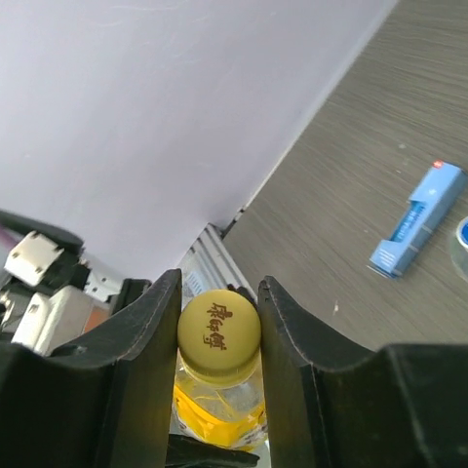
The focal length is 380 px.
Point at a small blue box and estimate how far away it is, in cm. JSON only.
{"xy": [445, 180], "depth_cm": 48.5}
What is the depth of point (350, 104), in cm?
69.2
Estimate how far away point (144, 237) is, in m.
0.860
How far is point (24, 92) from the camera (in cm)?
61.2
